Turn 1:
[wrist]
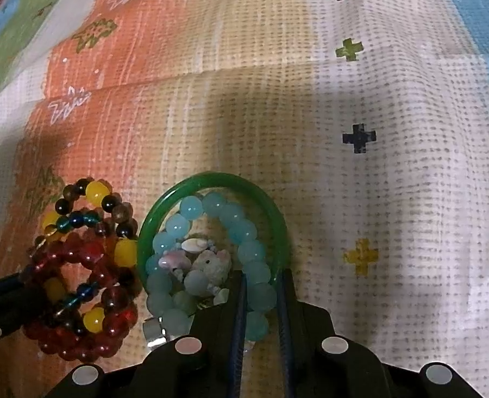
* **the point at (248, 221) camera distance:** 6 inches.
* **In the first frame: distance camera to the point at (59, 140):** 8 inches.
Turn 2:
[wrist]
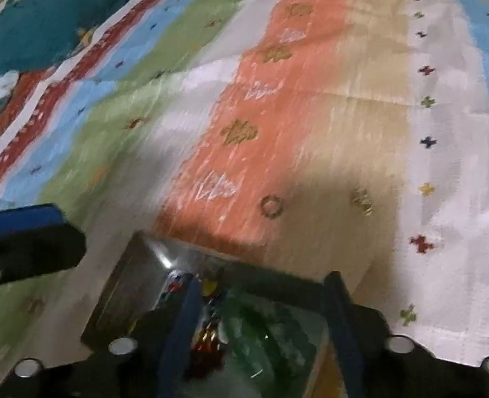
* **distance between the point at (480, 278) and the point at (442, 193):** 3 inches.
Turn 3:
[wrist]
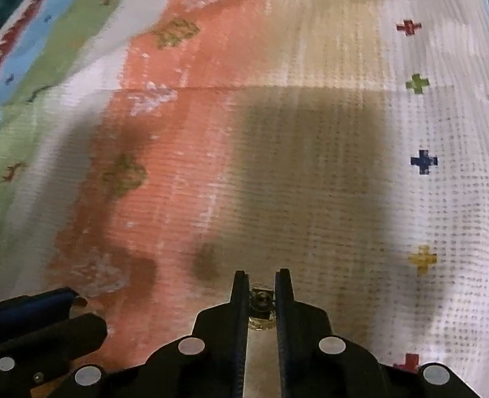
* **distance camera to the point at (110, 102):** 10 inches.
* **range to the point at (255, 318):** 5 inches.
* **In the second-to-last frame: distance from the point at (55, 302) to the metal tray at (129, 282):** 5 inches.
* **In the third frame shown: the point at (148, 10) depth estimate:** 12 inches.
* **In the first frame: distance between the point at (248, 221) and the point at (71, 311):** 4 inches.
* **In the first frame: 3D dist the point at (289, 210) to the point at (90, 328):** 5 inches.
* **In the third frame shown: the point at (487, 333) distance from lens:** 5 inches.
